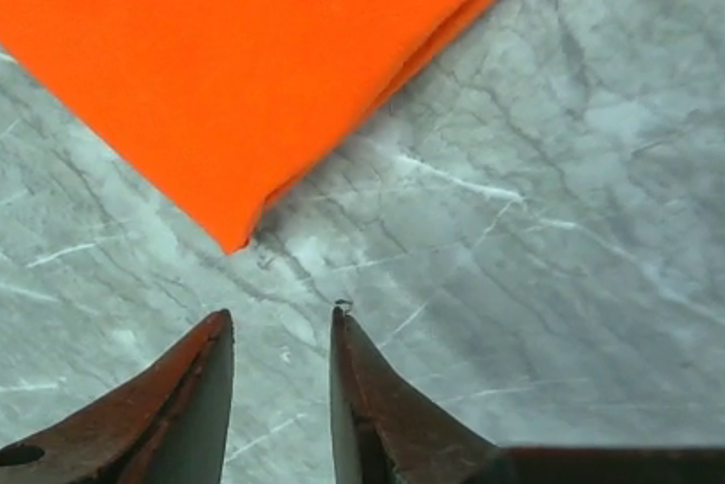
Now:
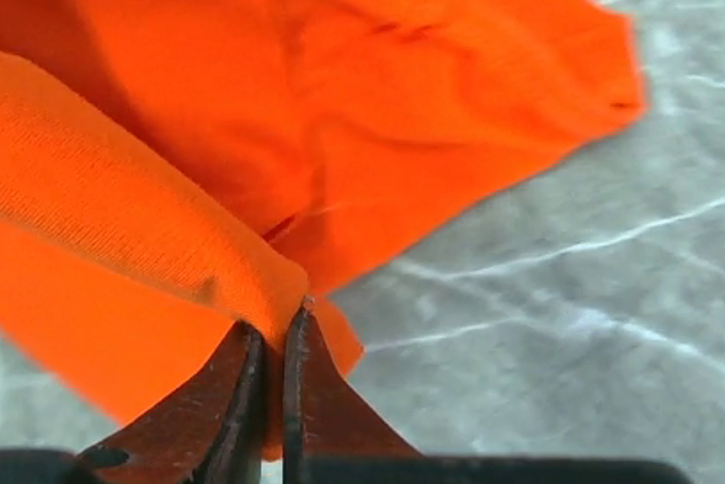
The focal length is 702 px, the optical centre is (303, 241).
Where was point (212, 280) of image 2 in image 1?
moved
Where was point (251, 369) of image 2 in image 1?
on the gripper
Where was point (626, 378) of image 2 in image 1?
out of view
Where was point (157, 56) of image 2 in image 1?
out of view
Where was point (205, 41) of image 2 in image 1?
out of view
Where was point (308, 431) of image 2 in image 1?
on the gripper
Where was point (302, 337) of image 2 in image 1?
on the gripper
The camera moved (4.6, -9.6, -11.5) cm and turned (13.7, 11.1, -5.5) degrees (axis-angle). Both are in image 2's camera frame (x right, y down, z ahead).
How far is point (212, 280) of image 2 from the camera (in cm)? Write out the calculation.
In image 1: it moved, so can't triangulate
Estimated depth ≈ 14.1 cm
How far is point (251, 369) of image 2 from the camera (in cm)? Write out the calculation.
In image 1: it moves with the camera, so can't triangulate
Estimated depth ≈ 11.0 cm
